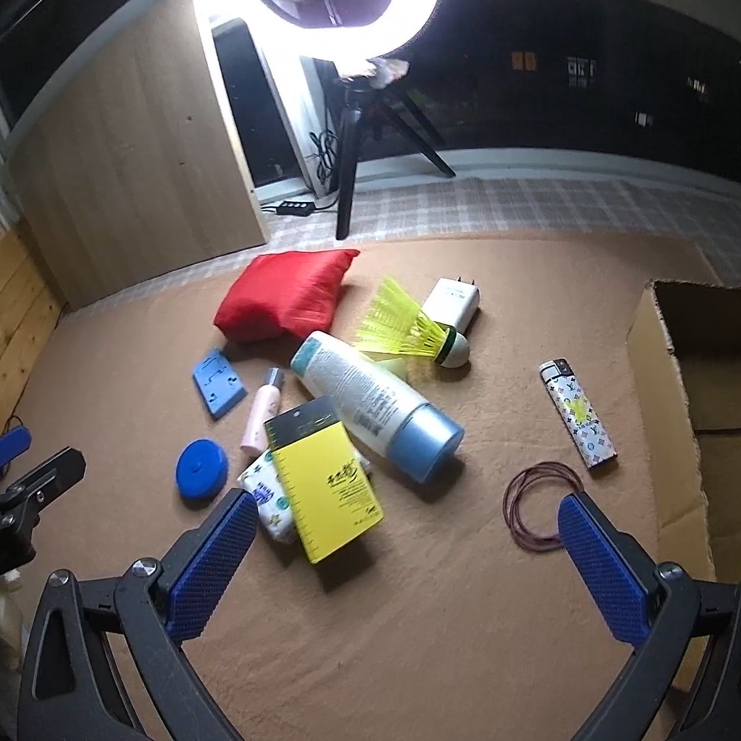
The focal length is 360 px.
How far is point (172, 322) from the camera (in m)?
0.37
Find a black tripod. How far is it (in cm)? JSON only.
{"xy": [367, 105], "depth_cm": 30.4}
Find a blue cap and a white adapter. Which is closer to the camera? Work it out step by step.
Blue cap: pixel (428, 438), depth ≈ 20.4 cm
White adapter: pixel (451, 304), depth ≈ 26.5 cm
Compare the depths: 20.4 < 26.5
Closer to the camera: blue cap
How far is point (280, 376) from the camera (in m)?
0.28
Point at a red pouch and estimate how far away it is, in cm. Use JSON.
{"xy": [286, 291], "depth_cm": 27.5}
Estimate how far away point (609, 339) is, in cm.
24.9
